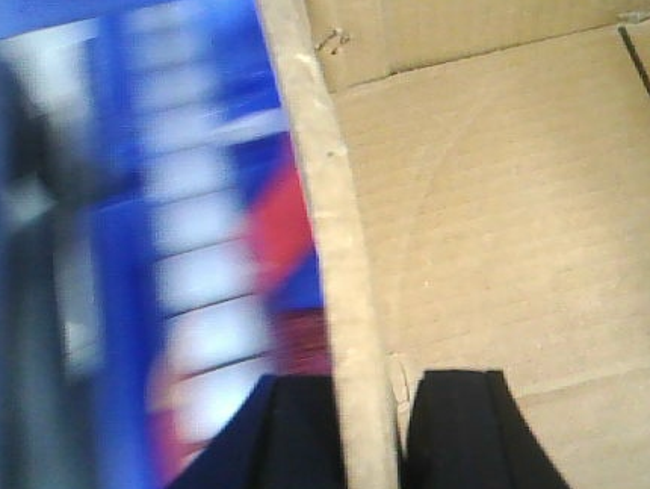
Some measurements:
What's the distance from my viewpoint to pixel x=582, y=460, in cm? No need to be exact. ~28 centimeters
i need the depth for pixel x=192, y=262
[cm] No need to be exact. ~39 centimeters
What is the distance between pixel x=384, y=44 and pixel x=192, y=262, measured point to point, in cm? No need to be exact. ~15 centimeters
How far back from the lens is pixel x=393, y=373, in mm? ~305 millimeters
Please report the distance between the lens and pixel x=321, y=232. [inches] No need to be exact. ~4 inches
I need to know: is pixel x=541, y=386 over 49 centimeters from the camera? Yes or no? no
